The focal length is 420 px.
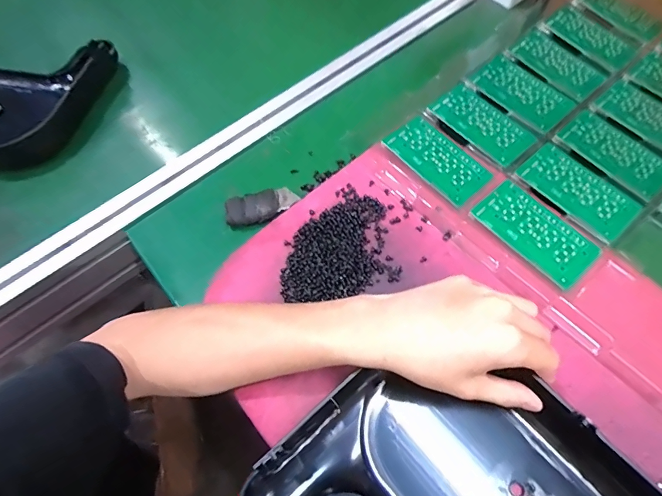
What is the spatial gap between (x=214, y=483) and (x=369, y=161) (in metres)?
0.774

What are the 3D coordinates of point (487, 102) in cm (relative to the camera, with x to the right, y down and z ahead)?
(17.3, -16.1, 46.0)

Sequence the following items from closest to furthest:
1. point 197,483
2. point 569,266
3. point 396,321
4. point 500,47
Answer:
point 396,321 → point 569,266 → point 500,47 → point 197,483

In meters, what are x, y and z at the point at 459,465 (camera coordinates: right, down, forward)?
(0.094, 0.159, 0.305)

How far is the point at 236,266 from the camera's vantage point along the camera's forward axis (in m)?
0.385

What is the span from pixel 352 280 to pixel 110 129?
345 millimetres

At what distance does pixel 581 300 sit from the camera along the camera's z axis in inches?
13.86

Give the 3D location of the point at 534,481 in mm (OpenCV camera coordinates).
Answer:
(144, 165, 295)

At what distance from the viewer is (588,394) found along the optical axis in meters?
0.321

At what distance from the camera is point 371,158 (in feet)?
1.415

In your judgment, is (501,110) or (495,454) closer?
(495,454)

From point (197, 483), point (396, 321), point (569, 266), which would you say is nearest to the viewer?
point (396, 321)

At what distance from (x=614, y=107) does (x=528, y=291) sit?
25.1 centimetres

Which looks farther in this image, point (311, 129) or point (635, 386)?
point (311, 129)

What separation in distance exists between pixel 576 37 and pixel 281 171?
394 mm

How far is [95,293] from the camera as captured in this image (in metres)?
0.467

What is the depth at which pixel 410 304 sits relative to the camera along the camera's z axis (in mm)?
289

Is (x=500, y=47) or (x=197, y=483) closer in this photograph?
(x=500, y=47)

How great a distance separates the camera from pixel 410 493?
0.970 feet

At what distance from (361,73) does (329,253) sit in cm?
26.5

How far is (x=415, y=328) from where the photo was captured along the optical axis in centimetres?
27.4

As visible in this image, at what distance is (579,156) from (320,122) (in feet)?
0.890

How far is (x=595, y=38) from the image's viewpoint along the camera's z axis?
505 millimetres
